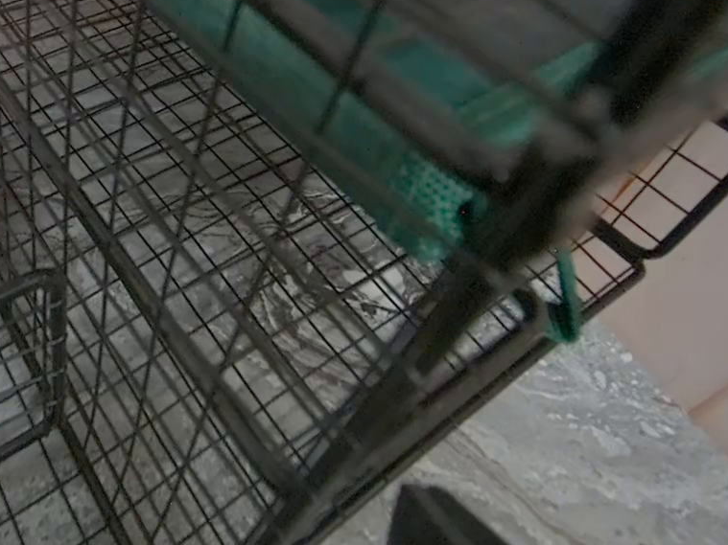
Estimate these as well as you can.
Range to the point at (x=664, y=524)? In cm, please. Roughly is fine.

25 centimeters, roughly.

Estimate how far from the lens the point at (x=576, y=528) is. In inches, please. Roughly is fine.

The camera is 9 inches from the point at (x=576, y=528).

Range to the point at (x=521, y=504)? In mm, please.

I'd estimate 230 millimeters.

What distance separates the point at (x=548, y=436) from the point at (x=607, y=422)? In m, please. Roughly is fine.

Best guess: 0.02 meters.

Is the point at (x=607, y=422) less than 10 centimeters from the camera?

no

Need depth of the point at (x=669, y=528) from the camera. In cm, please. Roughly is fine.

The depth is 25 centimeters.

